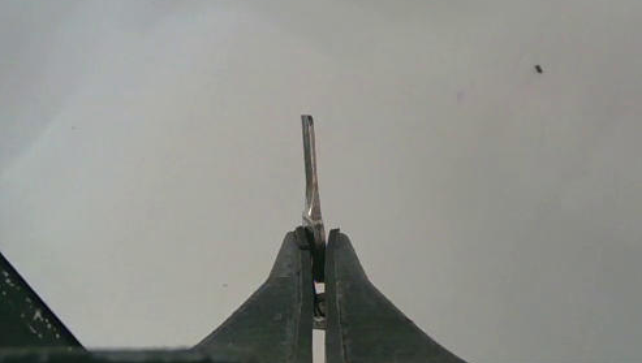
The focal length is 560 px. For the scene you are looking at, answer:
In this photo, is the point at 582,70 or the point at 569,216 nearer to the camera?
the point at 569,216

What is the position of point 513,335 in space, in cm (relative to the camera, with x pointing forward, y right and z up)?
(27.7, 9.6, -7.6)

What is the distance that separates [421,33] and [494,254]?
15.4 centimetres

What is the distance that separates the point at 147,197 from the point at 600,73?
289 mm

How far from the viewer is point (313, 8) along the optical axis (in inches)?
15.65

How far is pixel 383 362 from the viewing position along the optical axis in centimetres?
7.1

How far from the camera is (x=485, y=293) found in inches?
11.37

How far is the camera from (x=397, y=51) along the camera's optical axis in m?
0.364

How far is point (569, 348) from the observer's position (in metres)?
0.268

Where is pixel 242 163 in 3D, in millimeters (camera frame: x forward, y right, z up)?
(360, -50, 12)

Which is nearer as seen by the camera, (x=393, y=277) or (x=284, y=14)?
(x=393, y=277)

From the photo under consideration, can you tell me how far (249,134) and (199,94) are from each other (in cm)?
5.4

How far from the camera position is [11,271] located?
1.234ft

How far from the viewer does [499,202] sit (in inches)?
12.06

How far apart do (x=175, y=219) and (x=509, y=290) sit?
204mm

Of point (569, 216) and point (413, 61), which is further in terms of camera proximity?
point (413, 61)

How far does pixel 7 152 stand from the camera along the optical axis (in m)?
0.419
